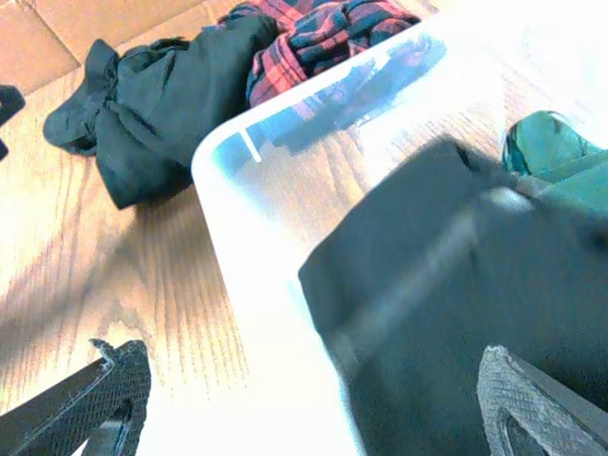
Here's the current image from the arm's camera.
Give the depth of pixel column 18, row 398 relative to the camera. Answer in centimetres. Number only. 33.0
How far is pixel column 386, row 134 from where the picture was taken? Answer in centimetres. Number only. 24.4
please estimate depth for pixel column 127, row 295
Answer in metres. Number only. 0.359
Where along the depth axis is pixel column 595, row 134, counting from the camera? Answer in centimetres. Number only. 30.2
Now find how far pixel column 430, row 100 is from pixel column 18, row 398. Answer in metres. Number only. 0.379
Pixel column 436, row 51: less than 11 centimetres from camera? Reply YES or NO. NO
